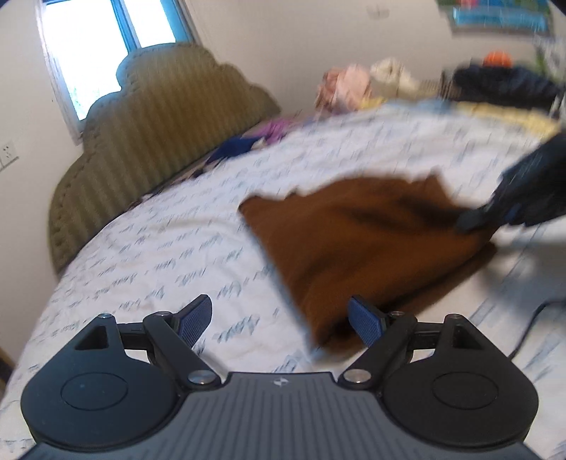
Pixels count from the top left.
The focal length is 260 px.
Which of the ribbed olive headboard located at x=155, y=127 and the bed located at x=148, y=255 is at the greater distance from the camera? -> the ribbed olive headboard
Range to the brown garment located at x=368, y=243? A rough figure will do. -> ~222 mm
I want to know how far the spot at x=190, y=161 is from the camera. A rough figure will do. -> ~1403 mm
